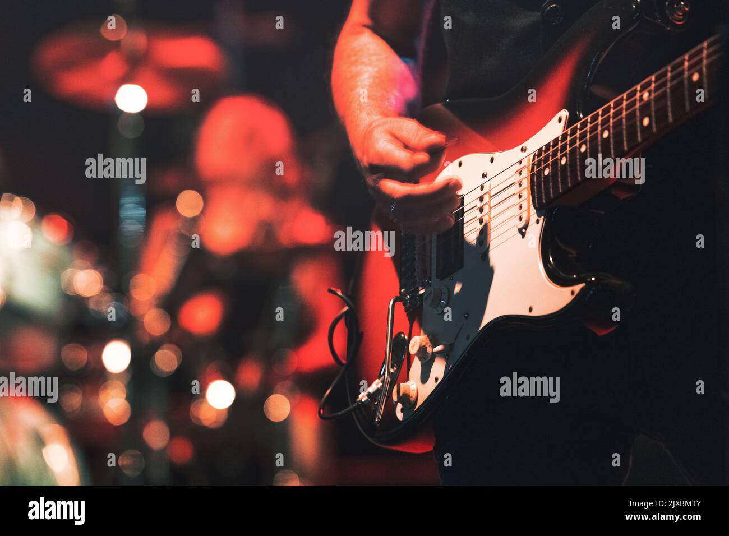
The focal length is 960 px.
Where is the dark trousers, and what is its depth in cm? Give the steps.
Location: (575, 420)
Endpoints: (437, 417), (719, 411)
Apparent size = √((719 − 437)² + (417 − 411)²) = 282 px
Physical size ≈ 23.4 cm
Distance from the camera = focal length × physical size ÷ apparent size = 960 × 23.4 ÷ 282 = 79.7 cm
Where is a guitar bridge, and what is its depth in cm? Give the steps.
Location: (414, 269)
Endpoints: (412, 309), (415, 235)
Apparent size = √((415 − 412)² + (309 − 235)²) = 74 px
Physical size ≈ 7.0 cm
Distance from the camera = focal length × physical size ÷ apparent size = 960 × 7.0 ÷ 74 = 90.8 cm
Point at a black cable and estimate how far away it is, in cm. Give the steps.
Location: (350, 351)
Endpoints: (335, 417), (349, 297)
Apparent size = √((349 − 335)² + (417 − 297)²) = 121 px
Physical size ≈ 11.9 cm
Distance from the camera = focal length × physical size ÷ apparent size = 960 × 11.9 ÷ 121 = 94.4 cm
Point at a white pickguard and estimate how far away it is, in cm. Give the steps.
Location: (502, 263)
Endpoints: (407, 416), (563, 110)
Apparent size = √((563 − 407)² + (416 − 110)²) = 343 px
Physical size ≈ 29.0 cm
Distance from the camera = focal length × physical size ÷ apparent size = 960 × 29.0 ÷ 343 = 81.2 cm
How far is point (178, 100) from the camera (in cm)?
102.1
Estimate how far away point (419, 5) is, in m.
0.976
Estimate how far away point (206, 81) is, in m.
1.013
